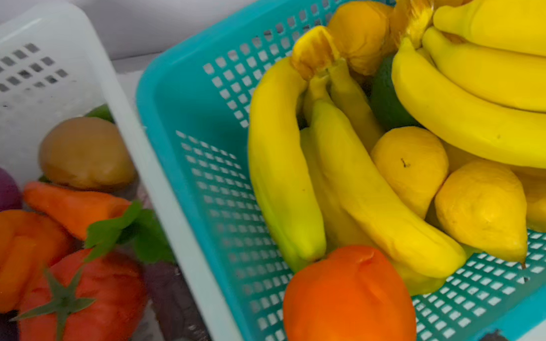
What's the camera's distance to the white basket at x=16, y=45?
It's about 31.0 centimeters away.
How much distance separates the camera from the teal basket at x=166, y=92?
Maybe 26.1 centimeters.
Does the spot at x=309, y=118 appear closer to the camera than the bananas at x=507, y=82 in this picture?
no
what depth is the orange at x=347, y=313 at
Close to 16.7 centimeters.
